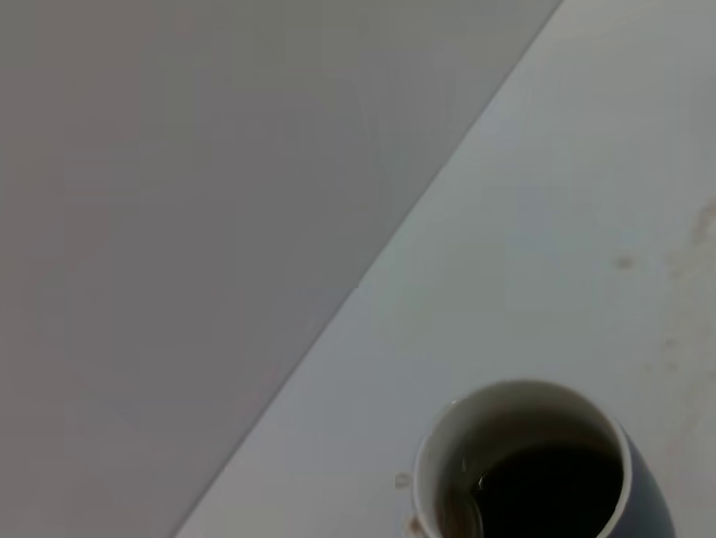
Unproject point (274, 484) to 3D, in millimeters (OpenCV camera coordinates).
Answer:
(-49, 126, 409)

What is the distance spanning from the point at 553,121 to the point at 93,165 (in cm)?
33.9

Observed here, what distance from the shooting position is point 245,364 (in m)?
0.426

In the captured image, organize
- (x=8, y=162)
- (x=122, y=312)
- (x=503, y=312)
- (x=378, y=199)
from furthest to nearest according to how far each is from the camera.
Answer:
(x=378, y=199), (x=503, y=312), (x=122, y=312), (x=8, y=162)

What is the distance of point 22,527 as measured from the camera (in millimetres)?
334

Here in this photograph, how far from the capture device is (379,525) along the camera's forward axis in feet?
1.205

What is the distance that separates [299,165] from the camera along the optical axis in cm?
42.8

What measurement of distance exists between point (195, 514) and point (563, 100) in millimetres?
390

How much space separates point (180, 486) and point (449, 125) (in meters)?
0.323

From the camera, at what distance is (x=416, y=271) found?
475 millimetres

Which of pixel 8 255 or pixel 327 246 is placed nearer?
pixel 8 255

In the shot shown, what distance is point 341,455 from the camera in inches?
15.90

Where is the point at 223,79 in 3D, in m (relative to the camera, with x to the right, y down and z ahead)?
(-0.071, -0.101, 0.373)

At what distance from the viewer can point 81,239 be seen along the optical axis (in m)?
0.326

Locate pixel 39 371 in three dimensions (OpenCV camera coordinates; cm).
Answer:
(-14.7, 4.7, 32.4)

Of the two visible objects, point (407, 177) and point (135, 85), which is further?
point (407, 177)

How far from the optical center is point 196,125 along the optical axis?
1.194ft

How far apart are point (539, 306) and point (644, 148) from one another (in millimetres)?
140

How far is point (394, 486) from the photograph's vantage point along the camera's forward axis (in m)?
0.379

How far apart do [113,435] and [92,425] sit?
0.016m

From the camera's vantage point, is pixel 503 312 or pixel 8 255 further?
pixel 503 312

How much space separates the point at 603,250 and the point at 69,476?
0.318 metres

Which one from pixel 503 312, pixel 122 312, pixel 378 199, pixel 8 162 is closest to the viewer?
pixel 8 162
